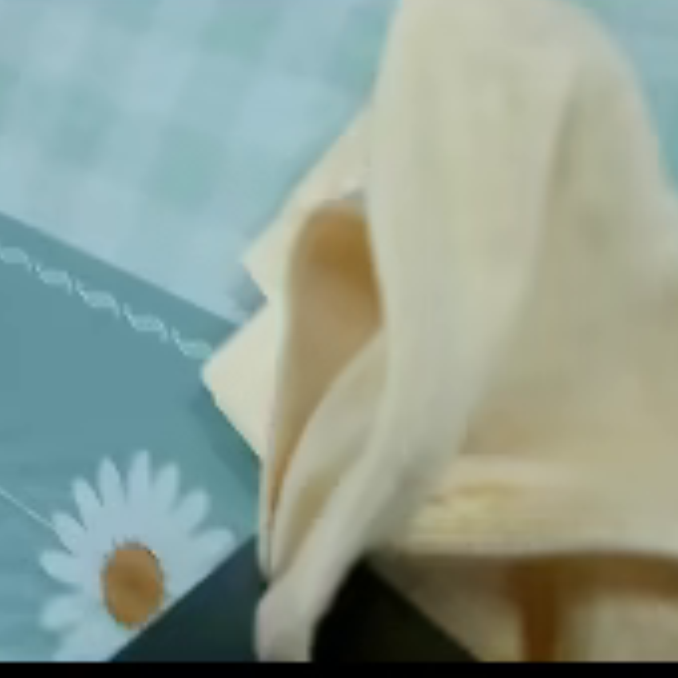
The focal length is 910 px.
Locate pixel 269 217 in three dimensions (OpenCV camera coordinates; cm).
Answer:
(-3.3, -5.8, 43.8)

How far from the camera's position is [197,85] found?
0.472 meters

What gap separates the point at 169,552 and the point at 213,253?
0.146m

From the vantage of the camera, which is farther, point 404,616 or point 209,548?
point 209,548

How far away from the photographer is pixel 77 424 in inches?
18.10

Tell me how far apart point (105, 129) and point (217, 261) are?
11.2 cm

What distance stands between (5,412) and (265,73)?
224 millimetres

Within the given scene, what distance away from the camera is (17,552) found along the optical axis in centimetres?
45.9

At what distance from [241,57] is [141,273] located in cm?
11.9

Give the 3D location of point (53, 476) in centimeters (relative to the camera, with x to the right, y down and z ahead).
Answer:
(-14.6, 7.1, 45.9)

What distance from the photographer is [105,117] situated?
19.54 inches

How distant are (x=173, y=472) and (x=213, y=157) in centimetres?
15.8

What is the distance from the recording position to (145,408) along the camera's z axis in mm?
445

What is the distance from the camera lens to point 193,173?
463 millimetres

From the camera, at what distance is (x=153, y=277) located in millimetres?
462

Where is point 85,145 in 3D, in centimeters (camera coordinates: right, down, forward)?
(-13.9, -10.6, 49.9)

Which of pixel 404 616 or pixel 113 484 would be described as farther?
pixel 113 484

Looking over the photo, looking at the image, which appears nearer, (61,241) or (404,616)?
(404,616)

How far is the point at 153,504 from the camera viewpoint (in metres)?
0.432

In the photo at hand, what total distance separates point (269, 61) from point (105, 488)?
22.6cm

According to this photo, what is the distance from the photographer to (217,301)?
0.442 m
